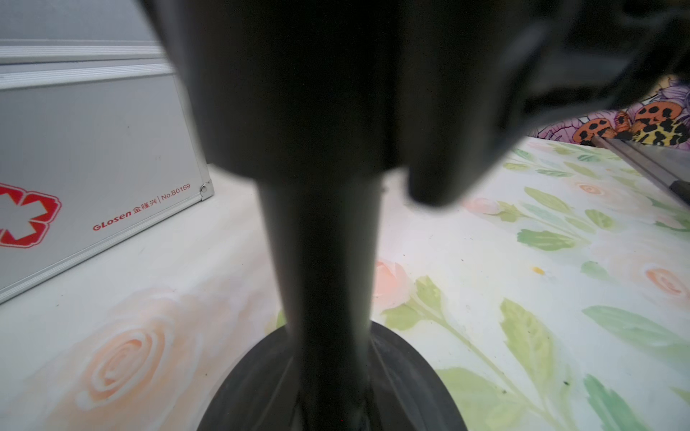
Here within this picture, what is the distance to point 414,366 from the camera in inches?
5.10

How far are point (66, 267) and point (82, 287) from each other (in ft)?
0.070

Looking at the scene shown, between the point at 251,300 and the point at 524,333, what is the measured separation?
0.566 ft

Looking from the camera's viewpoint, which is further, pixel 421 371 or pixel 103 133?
pixel 103 133

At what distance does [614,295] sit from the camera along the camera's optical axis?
0.174m

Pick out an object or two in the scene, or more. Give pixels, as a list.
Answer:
- upright pole (328,261)

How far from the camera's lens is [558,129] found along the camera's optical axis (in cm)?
50.1

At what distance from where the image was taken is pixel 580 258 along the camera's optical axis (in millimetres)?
203

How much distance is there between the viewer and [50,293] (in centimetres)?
15.7

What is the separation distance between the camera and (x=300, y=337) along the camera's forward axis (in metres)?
0.056

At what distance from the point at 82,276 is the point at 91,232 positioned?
0.095ft

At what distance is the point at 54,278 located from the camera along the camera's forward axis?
0.166m

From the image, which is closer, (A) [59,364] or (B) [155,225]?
(A) [59,364]

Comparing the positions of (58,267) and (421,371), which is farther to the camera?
(58,267)

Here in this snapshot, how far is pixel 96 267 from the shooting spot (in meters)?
0.176

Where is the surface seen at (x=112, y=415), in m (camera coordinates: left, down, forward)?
(0.102, 0.088, 0.110)

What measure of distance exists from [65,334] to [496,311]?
260 mm

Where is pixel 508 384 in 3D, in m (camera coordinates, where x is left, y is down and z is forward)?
(-0.089, 0.085, 0.125)
